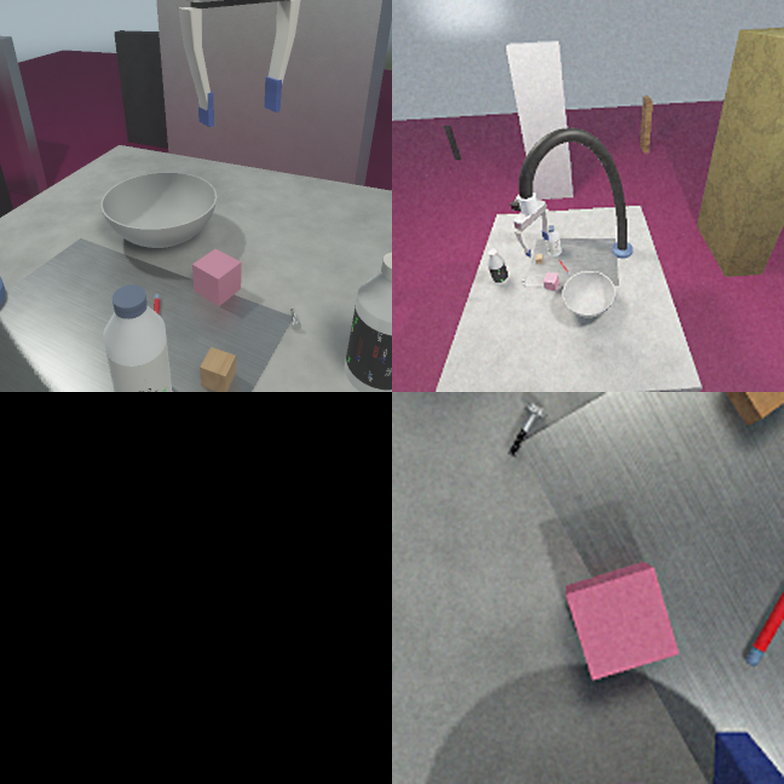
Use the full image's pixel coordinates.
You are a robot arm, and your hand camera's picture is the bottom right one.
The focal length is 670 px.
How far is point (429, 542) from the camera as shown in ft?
1.23

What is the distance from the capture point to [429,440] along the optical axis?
1.209 ft

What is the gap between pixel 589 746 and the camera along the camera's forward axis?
389 millimetres

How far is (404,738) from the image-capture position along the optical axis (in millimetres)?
385

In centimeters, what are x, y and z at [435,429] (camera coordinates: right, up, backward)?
(-8.4, 8.7, -36.8)

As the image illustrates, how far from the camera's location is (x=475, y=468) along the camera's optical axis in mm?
371

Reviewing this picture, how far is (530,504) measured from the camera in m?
0.37

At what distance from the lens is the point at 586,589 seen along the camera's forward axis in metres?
0.33

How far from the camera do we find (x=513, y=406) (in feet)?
1.21
